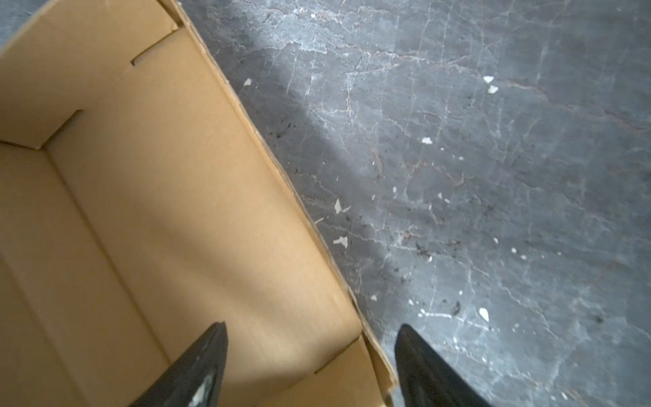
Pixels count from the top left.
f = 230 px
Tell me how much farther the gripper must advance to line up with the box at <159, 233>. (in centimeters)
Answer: Close to 9.7 centimeters.
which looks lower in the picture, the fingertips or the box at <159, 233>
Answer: The fingertips are lower in the picture.
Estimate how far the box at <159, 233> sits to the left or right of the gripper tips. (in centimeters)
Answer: Roughly 12.3 centimeters to the left.
